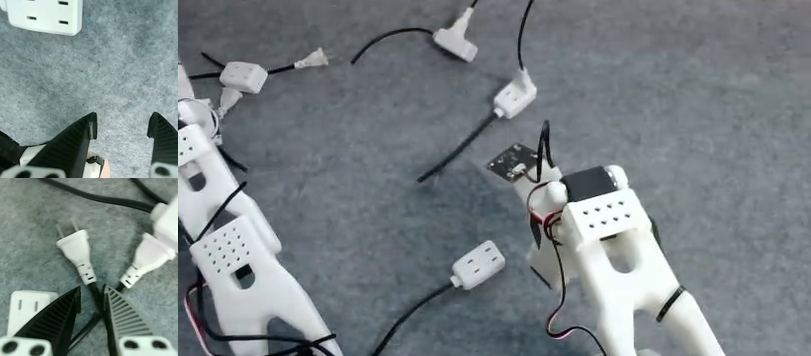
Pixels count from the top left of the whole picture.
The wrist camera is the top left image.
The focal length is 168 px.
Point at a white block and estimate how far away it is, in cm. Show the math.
Location: (46, 15)
Endpoints: (8, 17), (82, 17)
Apparent size = 82 − 8 = 74 px
Physical size ≈ 5.1 cm
Distance from the camera = focal length × physical size ÷ apparent size = 168 × 5.1 ÷ 74 = 11.6 cm
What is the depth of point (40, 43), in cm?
14.8
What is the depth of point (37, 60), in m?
0.156
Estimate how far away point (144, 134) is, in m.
0.196
